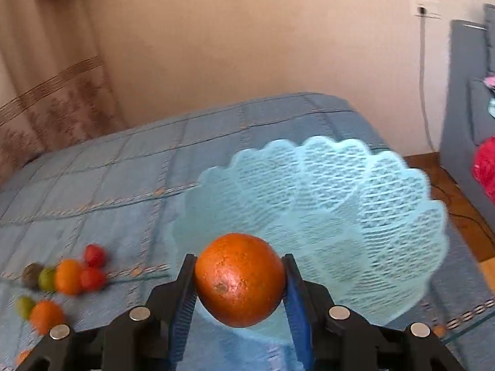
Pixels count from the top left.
To move the light blue lattice basket near (362, 226) toward the frame edge it is already nearest, should the wrist yaw right or left? -> left
Is pulling the socket to the right in the photo a way to move it away from the green fruit near (24, 305)? -> yes
If the socket were pushed toward the right edge of the photo, would it get horizontally farther from the green fruit near (24, 305)? -> yes
If the round orange near (239, 274) and the green fruit near (24, 305) swapped places, would the round orange near (239, 274) look bigger to the camera afterward? -> no
A scanner reads this picture one horizontal line at a time, beginning with the bottom line. Which of the round orange near (239, 274) or the socket does it reach first? -> the round orange
Which side of the light blue lattice basket near (362, 226) would you tap to send it away from the middle of the picture, right or left? -> left
